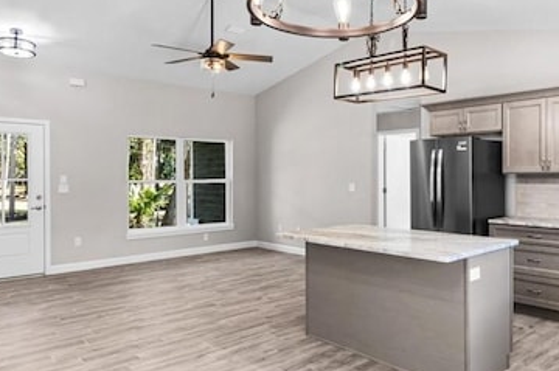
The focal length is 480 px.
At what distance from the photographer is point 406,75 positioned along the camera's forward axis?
10.9 ft

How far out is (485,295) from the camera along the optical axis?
2.99 metres

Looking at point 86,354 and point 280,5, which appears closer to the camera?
point 280,5

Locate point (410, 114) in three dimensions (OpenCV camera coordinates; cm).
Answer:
(180, -97, 640)

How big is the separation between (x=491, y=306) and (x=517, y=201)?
235 cm

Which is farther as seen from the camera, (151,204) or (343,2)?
(151,204)

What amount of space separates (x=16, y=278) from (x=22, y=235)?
0.56 metres

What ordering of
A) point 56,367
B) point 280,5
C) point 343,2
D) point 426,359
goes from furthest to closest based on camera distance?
point 56,367
point 426,359
point 343,2
point 280,5

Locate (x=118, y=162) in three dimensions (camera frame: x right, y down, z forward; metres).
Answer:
(-2.35, -0.35, 7.55)

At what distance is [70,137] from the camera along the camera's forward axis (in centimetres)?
711

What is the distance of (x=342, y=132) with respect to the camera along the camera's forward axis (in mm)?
7268

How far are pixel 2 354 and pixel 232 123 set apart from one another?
5.52 m

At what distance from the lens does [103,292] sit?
5.82 m

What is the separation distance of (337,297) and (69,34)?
4.58 m

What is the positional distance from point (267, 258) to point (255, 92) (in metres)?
3.03

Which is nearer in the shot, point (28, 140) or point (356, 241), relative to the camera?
point (356, 241)

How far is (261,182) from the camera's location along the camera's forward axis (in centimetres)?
894

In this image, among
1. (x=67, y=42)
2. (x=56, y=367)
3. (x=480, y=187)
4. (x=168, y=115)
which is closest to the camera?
(x=56, y=367)

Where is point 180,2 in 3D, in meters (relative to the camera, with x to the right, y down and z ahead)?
(-1.06, -2.03, 5.52)

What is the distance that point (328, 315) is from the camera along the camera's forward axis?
3.83 metres

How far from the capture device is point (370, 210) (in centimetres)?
680

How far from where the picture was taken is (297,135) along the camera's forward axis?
8.08 metres

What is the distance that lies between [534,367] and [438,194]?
212 cm
